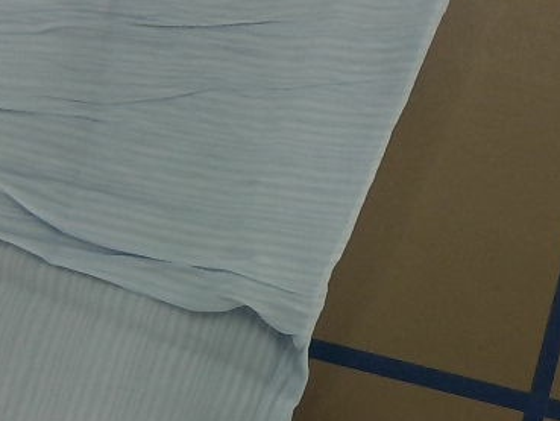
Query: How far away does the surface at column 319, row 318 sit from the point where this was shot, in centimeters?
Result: It's about 34.9 cm away.
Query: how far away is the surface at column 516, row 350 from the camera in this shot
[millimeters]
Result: That's 346 mm.
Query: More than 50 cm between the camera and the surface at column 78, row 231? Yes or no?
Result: No.
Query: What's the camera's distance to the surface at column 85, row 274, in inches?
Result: 13.7 in.
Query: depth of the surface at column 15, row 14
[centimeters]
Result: The camera is 35.7 cm from the surface at column 15, row 14.
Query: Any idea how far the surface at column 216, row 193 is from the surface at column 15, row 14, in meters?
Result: Best guess: 0.133 m.
